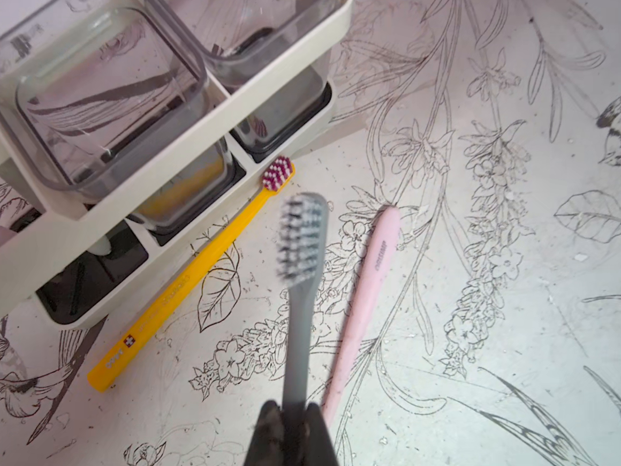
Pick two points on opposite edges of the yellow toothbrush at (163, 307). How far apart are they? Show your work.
True span ≈ 17.6 cm
Opposite edges: (93, 386), (292, 165)
Span in the image = sqrt((292 - 93)^2 + (386 - 165)^2) = 297 px
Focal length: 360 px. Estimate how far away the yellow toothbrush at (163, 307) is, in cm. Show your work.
Distance from the camera = focal length * true span / span in the image = 360 * 17.6 / 297 = 21.3 cm
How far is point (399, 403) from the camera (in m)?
0.216
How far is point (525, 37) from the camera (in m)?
0.269
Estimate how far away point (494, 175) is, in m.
0.246
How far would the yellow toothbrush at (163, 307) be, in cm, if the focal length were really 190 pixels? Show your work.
Distance from the camera = focal length * true span / span in the image = 190 * 17.6 / 297 = 11.3 cm
